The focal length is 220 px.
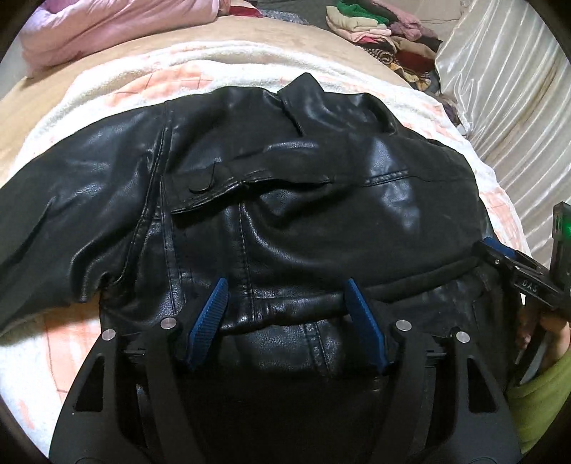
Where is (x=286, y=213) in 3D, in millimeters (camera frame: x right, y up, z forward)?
(1, 8, 130)

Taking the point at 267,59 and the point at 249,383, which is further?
the point at 267,59

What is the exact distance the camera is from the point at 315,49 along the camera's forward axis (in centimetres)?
55.8

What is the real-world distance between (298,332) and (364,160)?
138 mm

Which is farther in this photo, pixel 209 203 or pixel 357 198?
pixel 357 198

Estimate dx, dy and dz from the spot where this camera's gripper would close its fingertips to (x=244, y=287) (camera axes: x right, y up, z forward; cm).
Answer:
(-2.1, 0.2, -1.7)

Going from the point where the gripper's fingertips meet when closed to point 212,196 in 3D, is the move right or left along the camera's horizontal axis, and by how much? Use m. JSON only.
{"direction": "left", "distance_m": 0.040}

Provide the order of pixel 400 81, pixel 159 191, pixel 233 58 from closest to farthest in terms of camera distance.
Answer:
1. pixel 159 191
2. pixel 233 58
3. pixel 400 81

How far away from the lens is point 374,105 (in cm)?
27.5

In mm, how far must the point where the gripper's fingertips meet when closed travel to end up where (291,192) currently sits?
56

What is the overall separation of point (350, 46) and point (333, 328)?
1395mm

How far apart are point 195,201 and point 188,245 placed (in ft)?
0.084

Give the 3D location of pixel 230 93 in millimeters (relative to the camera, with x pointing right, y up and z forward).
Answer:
(-55, 136, 188)

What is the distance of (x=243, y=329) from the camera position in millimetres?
103

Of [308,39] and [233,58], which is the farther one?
[308,39]

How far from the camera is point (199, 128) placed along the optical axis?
15.2 cm

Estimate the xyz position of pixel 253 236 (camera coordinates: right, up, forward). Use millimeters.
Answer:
(-18, -5, 123)

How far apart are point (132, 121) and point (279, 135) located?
132 millimetres

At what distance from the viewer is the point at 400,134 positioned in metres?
0.241

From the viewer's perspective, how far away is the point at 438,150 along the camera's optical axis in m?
0.231

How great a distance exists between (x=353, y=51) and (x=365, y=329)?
1178 millimetres

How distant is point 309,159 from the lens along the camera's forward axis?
143mm

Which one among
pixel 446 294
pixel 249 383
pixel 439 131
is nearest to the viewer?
pixel 249 383

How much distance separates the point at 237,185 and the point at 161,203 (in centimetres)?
4.7

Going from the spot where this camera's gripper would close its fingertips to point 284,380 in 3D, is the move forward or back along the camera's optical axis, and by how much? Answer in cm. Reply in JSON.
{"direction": "back", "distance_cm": 3.8}

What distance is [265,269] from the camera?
120mm

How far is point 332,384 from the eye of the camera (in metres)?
0.094
